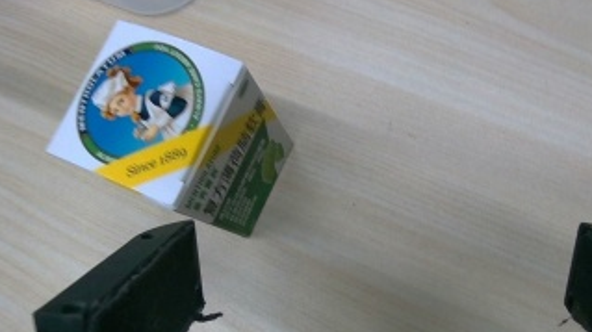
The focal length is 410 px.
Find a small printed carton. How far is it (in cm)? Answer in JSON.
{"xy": [169, 127], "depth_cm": 11.2}
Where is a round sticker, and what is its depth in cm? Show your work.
Position in the image: (141, 97)
Edges: (76, 120), (197, 74)
Apparent size = √((197 - 76)² + (120 - 74)²) = 129 px
Real size ≈ 3.8 cm
Distance from the camera = focal length · real size / apparent size = 410 · 3.8 / 129 = 12.1 cm
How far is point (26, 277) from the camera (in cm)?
17.9
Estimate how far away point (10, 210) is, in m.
0.186
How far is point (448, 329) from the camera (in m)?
0.157
